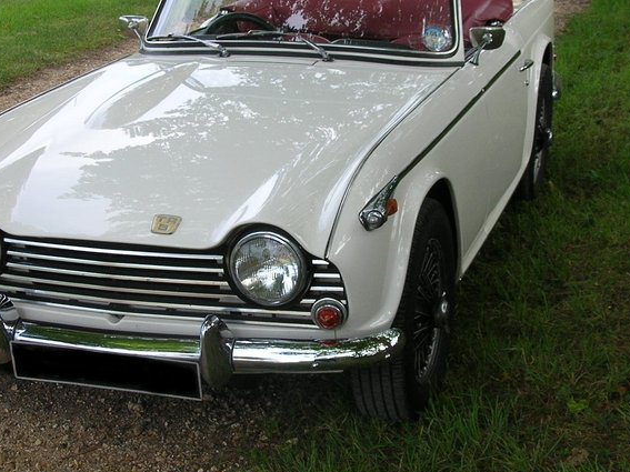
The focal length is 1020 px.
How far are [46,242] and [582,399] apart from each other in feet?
6.16

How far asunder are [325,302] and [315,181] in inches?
15.1

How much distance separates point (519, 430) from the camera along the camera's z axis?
3337 mm

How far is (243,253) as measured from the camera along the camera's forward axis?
2.93 metres

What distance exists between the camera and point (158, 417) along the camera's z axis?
352 cm

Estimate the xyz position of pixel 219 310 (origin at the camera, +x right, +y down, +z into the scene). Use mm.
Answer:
(-283, 220, 3011)

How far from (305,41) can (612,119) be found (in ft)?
9.42

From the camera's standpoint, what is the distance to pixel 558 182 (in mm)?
5497

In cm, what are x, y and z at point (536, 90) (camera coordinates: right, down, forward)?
(110, -73, 511)

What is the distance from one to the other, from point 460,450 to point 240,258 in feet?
3.13

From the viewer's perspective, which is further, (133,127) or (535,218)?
(535,218)

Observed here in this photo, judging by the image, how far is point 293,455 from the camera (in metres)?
3.24

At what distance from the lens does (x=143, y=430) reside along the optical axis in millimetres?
3452

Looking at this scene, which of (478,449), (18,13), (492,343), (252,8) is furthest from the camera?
(18,13)

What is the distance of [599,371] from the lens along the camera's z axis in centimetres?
370

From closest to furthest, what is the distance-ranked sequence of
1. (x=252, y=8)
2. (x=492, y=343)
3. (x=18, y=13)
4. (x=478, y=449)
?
(x=478, y=449) < (x=492, y=343) < (x=252, y=8) < (x=18, y=13)

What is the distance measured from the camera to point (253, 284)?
295 cm

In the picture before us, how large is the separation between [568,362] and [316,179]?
1311mm

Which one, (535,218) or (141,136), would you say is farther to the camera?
(535,218)

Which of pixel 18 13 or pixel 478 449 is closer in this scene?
pixel 478 449

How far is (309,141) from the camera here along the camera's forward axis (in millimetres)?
3322

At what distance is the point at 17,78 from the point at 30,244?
5.13 meters

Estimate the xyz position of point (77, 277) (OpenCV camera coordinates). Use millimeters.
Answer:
(-723, 125, 3084)
